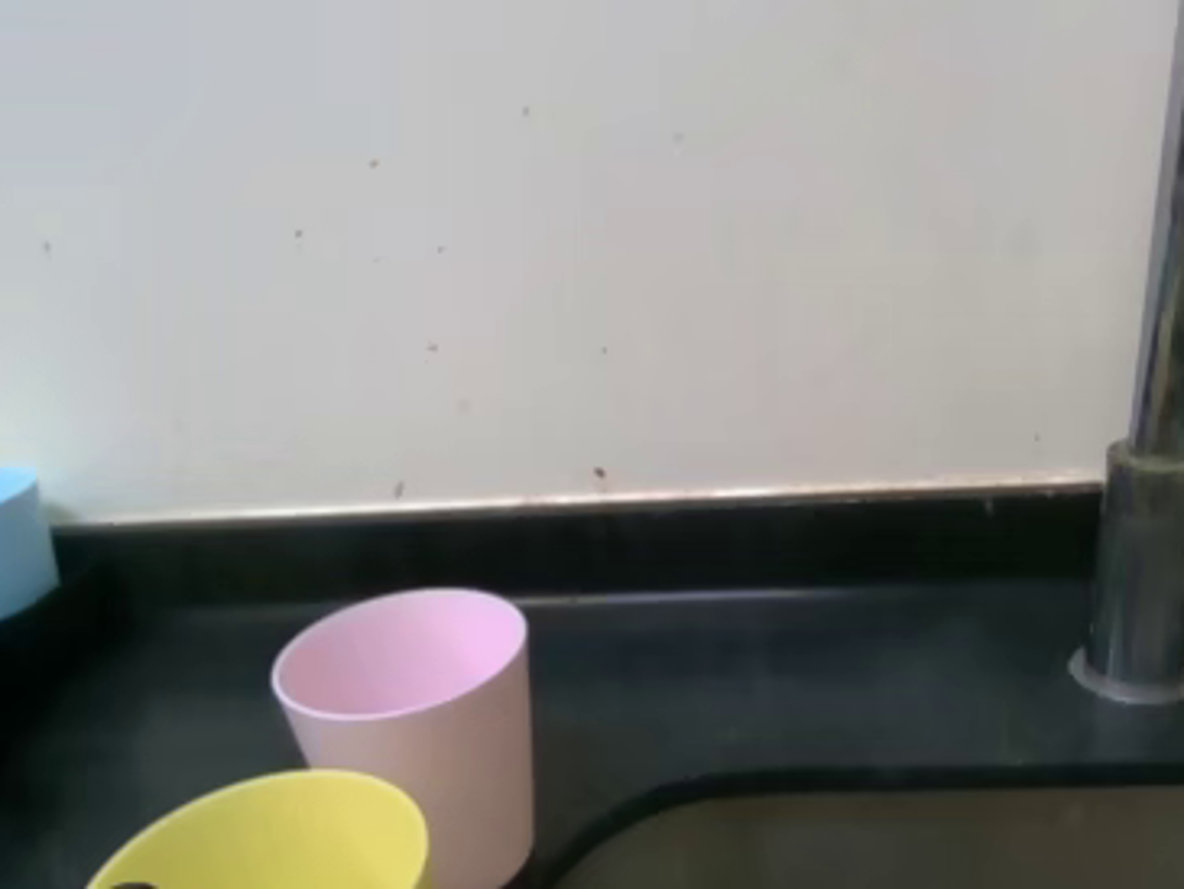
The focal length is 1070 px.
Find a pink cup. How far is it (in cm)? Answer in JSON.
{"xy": [403, 669], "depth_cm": 34.0}
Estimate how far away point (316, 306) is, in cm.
46.2
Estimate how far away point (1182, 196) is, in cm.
32.7
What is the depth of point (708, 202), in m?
0.431
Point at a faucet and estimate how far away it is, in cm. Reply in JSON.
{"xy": [1175, 549], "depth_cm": 36.4}
